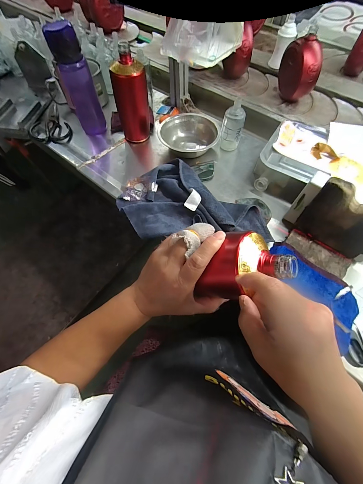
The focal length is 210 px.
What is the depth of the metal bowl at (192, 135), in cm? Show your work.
Endpoints: (157, 135), (219, 135)
Real span: about 17.7 cm
Apparent span = 219 - 157 = 62 px
Distance from the camera = focal length * real span / apparent span = 210 * 17.7 / 62 = 60.0 cm
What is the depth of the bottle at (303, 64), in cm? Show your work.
Endpoints: (311, 26), (292, 103)
Real span: about 22.6 cm
Apparent span = sqrt((311 - 292)^2 + (103 - 26)^2) = 79 px
Distance from the camera = focal length * real span / apparent span = 210 * 22.6 / 79 = 60.1 cm
